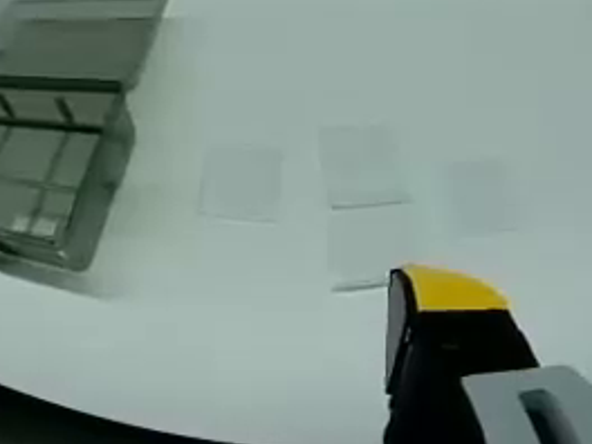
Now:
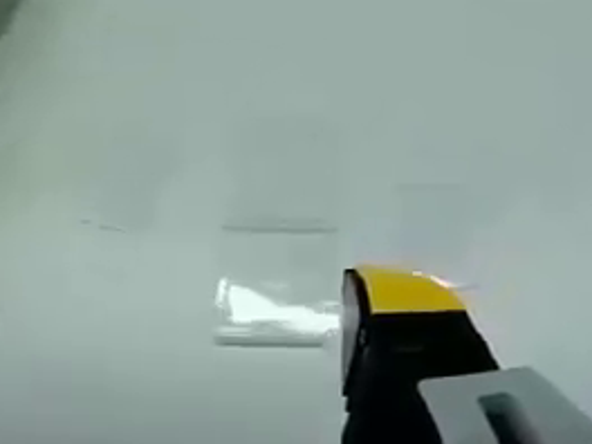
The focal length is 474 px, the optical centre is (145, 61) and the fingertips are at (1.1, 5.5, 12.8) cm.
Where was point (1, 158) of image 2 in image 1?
[146, 183]
